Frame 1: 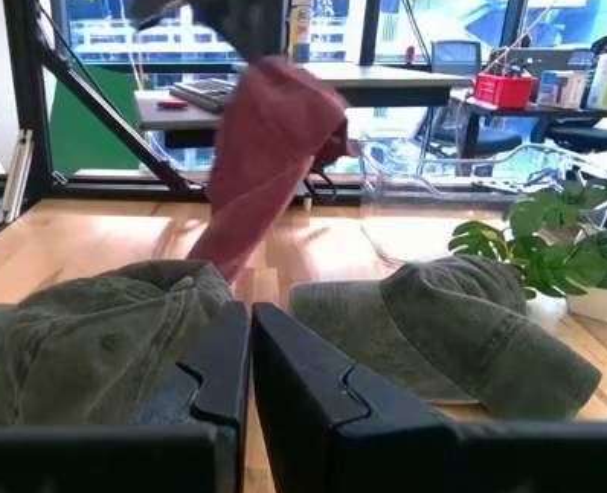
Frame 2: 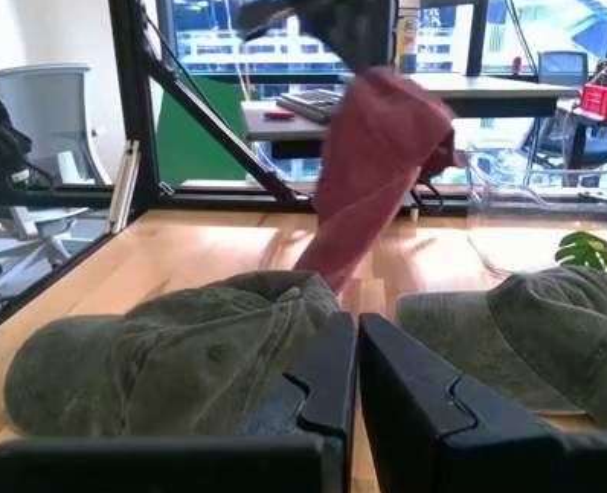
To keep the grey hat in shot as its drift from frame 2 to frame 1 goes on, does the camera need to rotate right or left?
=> left
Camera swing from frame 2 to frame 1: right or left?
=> right
